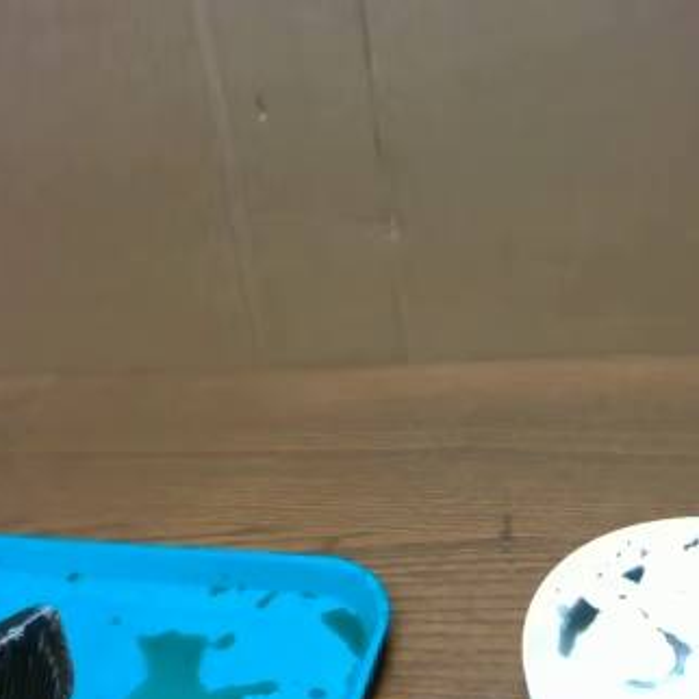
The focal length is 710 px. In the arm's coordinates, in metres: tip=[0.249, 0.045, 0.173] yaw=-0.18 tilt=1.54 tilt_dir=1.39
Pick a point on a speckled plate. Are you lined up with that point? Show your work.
Speckled plate: at (647, 604)
Where the gripper would land if lowered vertically: below the image
Error right in the image ≈ 0.093 m
Error up in the image ≈ 0.178 m
Image right, in the arm's axes = (cos(yaw), sin(yaw)) = (cos(-0.18), sin(-0.18)) = (0.984, -0.179)
Image up, in the arm's axes = (-sin(yaw), cos(yaw)) = (0.179, 0.984)
Move = error right * image right + error up * image up = 0.093 * (0.984, -0.179) + 0.178 * (0.179, 0.984) = (0.123, 0.159) m
Target = tip + move = (0.249, 0.045) + (0.123, 0.159) = (0.372, 0.204) m
Length of the move = sqrt(0.123^2 + 0.159^2) = 0.201 m
Lined up (within 0.02 m)? 0.201 >= 0.02, so no
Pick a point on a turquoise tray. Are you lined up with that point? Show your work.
Turquoise tray: at (226, 639)
Where the gripper would land if lowered vertically: below the image
Error right in the image ≈ -0.113 m
Error up in the image ≈ 0.192 m
Image right, in the arm's axes = (cos(yaw), sin(yaw)) = (cos(-0.18), sin(-0.18)) = (0.984, -0.179)
Image up, in the arm's axes = (-sin(yaw), cos(yaw)) = (0.179, 0.984)
Move = error right * image right + error up * image up = -0.113 * (0.984, -0.179) + 0.192 * (0.179, 0.984) = (-0.077, 0.209) m
Target = tip + move = (0.249, 0.045) + (-0.077, 0.209) = (0.172, 0.254) m
Length of the move = sqrt((-0.077)^2 + 0.209^2) = 0.223 m
Lined up (within 0.02 m)? 0.223 >= 0.02, so no
